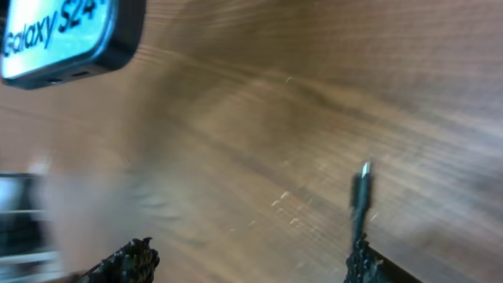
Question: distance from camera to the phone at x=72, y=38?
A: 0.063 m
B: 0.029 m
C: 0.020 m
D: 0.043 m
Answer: A: 0.063 m

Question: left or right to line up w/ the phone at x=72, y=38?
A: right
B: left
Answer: B: left

